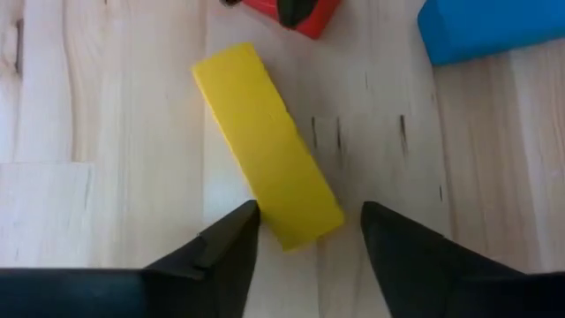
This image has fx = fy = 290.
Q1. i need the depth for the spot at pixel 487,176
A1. 11.5 cm

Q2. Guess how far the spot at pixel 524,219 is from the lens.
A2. 11.3 cm

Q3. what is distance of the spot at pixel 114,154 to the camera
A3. 11.5 cm

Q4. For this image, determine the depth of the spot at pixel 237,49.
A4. 10.6 cm

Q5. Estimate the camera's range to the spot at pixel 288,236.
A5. 9.8 cm

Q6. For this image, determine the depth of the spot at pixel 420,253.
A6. 6.8 cm

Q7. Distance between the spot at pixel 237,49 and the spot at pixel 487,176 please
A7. 11.1 cm

